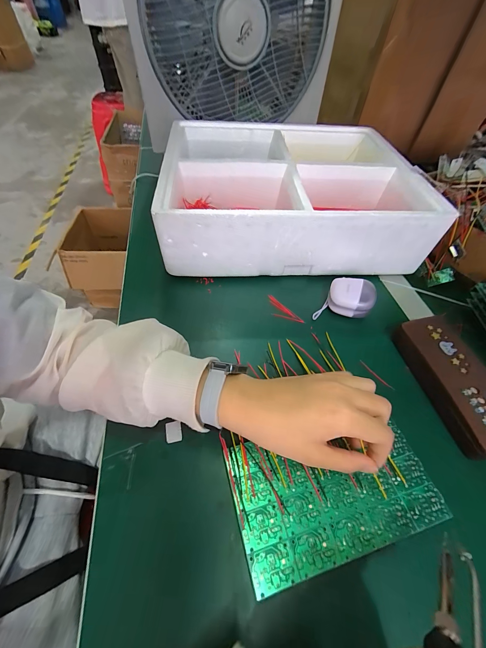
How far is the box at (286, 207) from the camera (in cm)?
44.2
